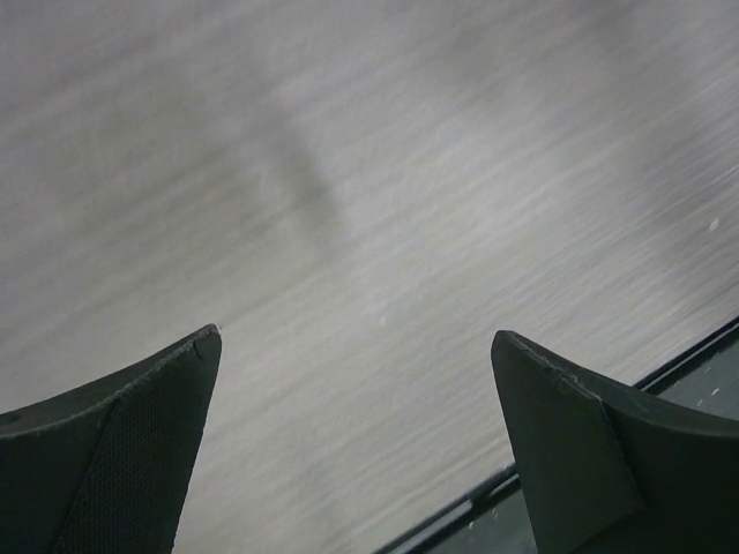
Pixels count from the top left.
- left or right of the gripper, the black rail at (693, 358)?
A. left
B. right
- B. right
- Moving forward 20 cm along where it's aimed, does the hand stay short of the black rail at (693, 358)?
A. Yes
B. No
- B. No
